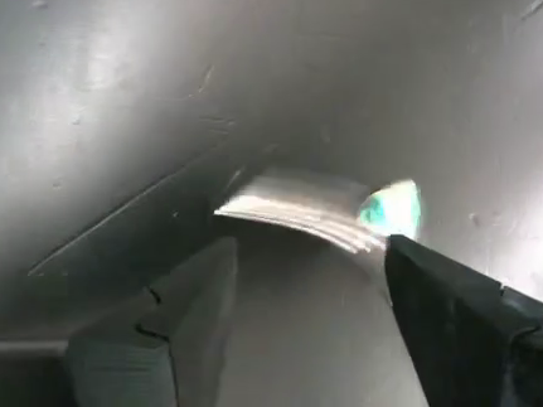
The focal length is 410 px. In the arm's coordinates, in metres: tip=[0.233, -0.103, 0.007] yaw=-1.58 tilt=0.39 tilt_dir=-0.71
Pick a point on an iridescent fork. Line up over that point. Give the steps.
Iridescent fork: pixel (306, 211)
Where the gripper would land: (299, 247)
Gap right in the image: about 0.002 m
Gap up in the image: about 0.011 m
Image right, in the arm's axes = (cos(yaw), sin(yaw)) = (cos(-1.58), sin(-1.58)) = (-0.009, -1.000)
Image up, in the arm's axes = (-sin(yaw), cos(yaw)) = (1.000, -0.009)
Move = gap right * image right + gap up * image up = 0.002 * (-0.009, -1.000) + 0.011 * (1.000, -0.009) = (0.011, -0.002) m
Target = tip + move = (0.233, -0.103) + (0.011, -0.002) = (0.244, -0.105) m
Distance to move = sqrt(0.011^2 + (-0.002)^2) = 0.011 m
Lined up before the move (within 0.02 m)? 0.011 < 0.02, so yes
